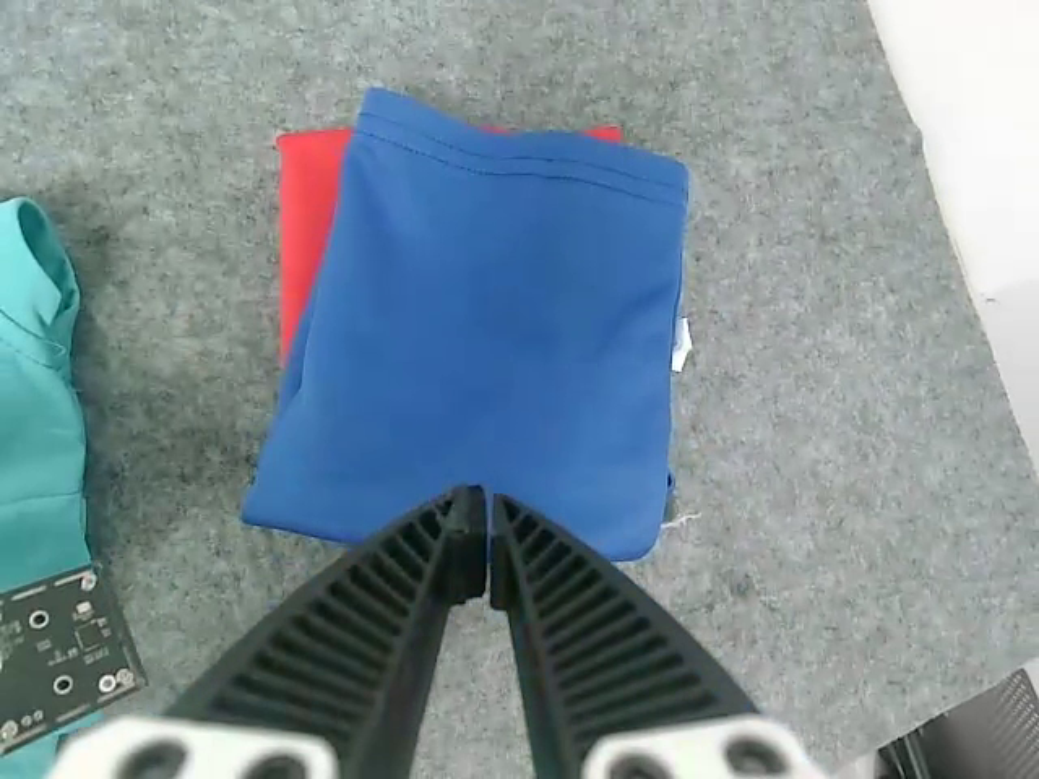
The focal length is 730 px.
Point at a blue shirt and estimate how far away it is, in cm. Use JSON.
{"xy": [489, 325], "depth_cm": 27.2}
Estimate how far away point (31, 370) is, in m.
0.26
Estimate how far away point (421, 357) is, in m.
0.27
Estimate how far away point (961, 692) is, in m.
0.39
